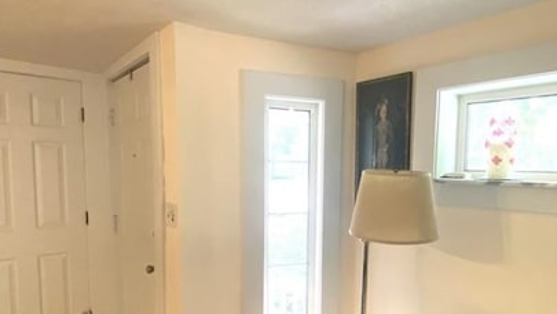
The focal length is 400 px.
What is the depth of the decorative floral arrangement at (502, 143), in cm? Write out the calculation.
Endpoints: (502, 114), (496, 179)
Actual size ≈ 28.2 cm
Size in pixels = √((502 - 496)² + (179 - 114)²) = 65 px
Distance from the camera = focal length · actual size / size in pixels = 400 · 28.2 / 65 = 173.5 cm
